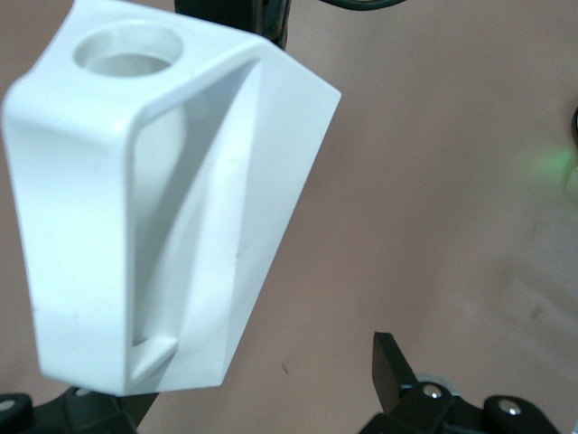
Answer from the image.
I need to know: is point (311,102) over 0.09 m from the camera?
Yes.
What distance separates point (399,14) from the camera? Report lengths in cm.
60.0 cm.
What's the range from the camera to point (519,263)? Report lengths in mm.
616 mm.
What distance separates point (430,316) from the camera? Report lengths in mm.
586 mm.
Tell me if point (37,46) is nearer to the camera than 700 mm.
Yes.
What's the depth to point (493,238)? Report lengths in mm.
610 mm.
